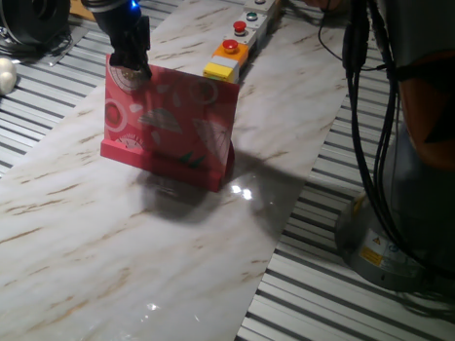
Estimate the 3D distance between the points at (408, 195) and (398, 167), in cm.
4.5
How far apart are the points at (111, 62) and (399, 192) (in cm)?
50.4
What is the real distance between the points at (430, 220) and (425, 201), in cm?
3.3
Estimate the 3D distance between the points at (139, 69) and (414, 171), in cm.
49.1
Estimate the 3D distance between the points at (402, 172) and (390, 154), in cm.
3.6
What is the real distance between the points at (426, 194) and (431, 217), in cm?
3.7
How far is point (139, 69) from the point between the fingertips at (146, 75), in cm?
3.6
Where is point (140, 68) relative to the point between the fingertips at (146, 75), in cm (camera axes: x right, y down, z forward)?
-0.6, -0.5, -3.5
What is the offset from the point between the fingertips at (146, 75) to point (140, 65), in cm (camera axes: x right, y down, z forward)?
-0.5, -0.9, -4.4
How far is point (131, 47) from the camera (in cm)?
77.1
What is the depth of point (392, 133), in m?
0.701
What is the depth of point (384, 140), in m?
0.716
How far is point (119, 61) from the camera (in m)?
0.747
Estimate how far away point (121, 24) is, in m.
0.720
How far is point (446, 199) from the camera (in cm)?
65.1
